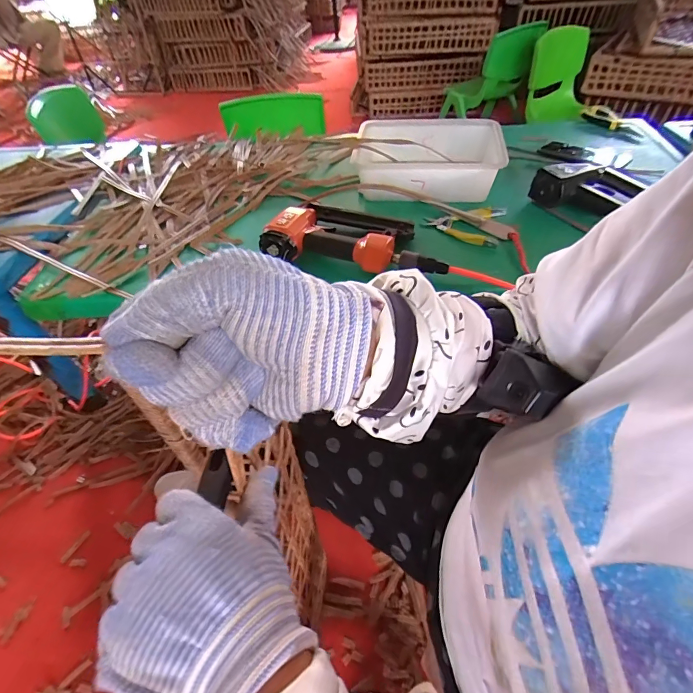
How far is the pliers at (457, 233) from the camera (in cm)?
68.4
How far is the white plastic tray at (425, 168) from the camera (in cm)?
77.7
